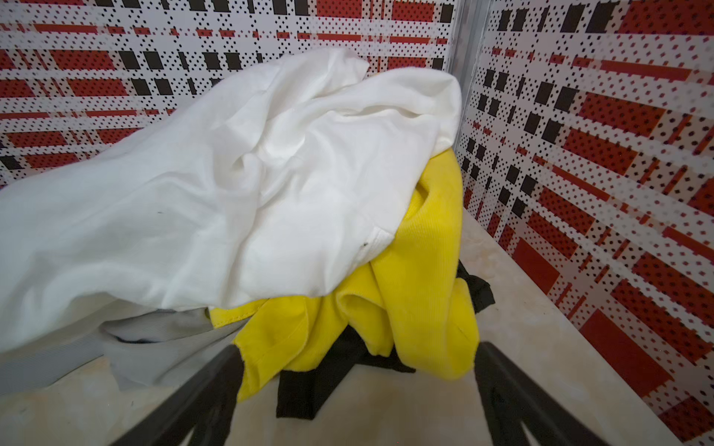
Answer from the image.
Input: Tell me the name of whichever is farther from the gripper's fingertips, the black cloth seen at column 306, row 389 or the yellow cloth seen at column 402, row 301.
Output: the black cloth
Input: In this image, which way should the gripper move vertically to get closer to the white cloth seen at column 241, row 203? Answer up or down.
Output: up
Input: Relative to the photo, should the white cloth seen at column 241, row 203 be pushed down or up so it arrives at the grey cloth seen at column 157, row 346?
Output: down
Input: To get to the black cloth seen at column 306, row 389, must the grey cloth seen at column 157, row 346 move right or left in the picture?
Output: right
